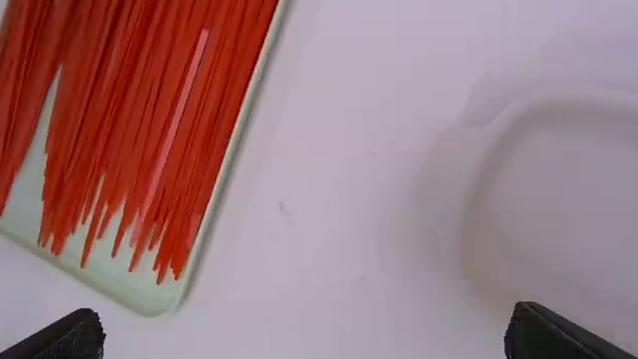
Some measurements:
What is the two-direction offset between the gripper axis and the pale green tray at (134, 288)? 0.14 m left and 0.16 m down
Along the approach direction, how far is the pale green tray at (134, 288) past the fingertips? roughly 0.20 m
